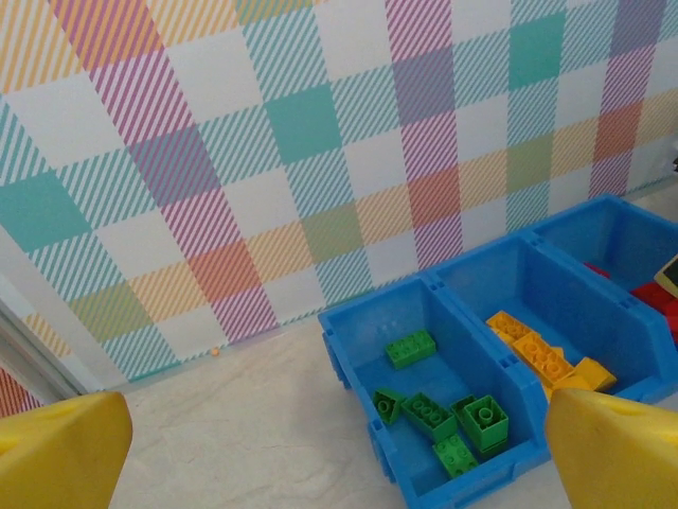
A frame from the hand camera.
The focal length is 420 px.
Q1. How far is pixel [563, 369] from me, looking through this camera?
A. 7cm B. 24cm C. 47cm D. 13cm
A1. C

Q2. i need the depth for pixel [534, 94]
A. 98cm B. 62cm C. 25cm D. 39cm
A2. B

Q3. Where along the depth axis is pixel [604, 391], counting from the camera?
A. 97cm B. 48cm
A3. B

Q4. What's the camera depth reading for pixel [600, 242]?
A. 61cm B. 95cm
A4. A

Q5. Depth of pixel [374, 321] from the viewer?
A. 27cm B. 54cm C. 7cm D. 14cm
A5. B

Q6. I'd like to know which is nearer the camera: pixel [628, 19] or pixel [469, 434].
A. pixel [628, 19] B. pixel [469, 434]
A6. B

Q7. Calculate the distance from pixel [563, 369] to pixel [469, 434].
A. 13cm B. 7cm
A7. A

